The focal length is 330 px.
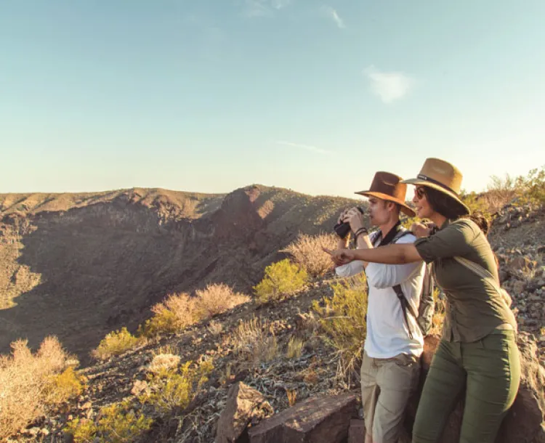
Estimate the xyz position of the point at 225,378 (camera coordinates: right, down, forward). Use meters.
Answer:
(-0.68, 2.27, 4.77)

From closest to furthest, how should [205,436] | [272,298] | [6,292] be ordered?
[205,436] → [272,298] → [6,292]

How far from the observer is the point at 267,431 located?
108 inches

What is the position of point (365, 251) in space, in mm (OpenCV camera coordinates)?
(514, 166, 1808)

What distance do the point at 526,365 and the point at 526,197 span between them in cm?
757

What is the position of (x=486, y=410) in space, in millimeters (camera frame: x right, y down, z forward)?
(1062, 940, 1629)

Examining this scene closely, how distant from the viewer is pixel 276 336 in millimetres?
5977

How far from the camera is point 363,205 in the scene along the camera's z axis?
2717 centimetres

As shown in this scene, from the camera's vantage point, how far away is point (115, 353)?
13.8m

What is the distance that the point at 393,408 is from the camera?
1.92 m

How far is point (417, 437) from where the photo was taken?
1864 millimetres

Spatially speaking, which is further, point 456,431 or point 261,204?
point 261,204

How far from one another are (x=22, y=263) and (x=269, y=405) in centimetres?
5790

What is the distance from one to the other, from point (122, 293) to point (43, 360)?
29.7m

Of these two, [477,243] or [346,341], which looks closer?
[477,243]

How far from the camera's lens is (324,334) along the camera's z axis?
4.96m

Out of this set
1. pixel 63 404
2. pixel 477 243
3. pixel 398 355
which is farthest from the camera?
pixel 63 404

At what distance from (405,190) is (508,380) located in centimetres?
123

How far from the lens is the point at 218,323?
353 inches

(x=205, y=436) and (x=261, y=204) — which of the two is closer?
(x=205, y=436)

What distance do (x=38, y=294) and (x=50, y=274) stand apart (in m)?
5.84

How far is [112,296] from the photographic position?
42625mm

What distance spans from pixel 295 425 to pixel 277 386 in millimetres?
1252
